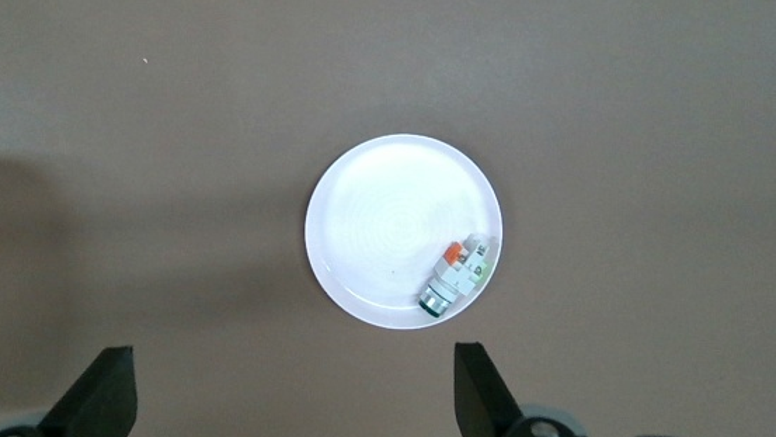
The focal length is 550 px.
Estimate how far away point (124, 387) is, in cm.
14.2
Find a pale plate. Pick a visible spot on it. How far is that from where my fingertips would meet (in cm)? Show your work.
Where the fingertips would meet: at (294, 354), depth ≈ 16.4 cm
Pale plate: at (403, 196), depth ≈ 52.1 cm
Ahead = object depth − fingertip depth = 52.1 − 16.4 = 35.7 cm
Right of the fingertips ≈ 8.1 cm
Down from the fingertips ≈ -2.2 cm
Distance = √(ahead² + right² + down²) = √(35.7² + 8.1² + (-2.2)²) = 36.7 cm
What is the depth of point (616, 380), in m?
0.53
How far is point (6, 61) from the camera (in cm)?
53.2
